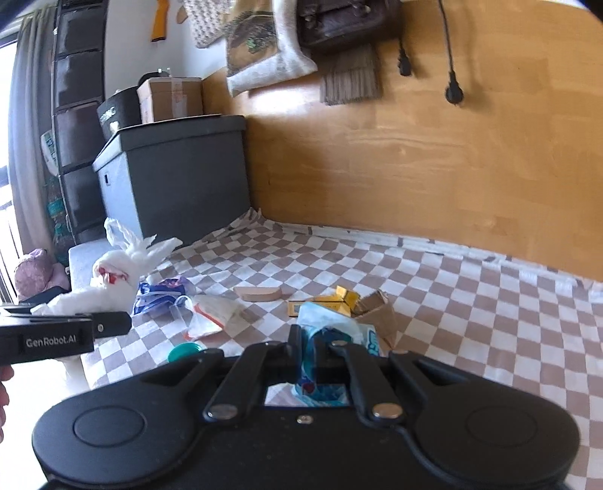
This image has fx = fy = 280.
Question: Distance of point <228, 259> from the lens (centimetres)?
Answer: 63.7 cm

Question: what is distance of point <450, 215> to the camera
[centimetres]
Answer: 48.5 cm

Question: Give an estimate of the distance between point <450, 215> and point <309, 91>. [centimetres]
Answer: 41.9 cm

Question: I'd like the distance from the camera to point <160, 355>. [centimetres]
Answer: 34.3 cm

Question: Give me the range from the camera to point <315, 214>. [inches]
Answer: 28.0 in

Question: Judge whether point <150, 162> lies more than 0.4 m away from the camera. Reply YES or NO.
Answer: YES

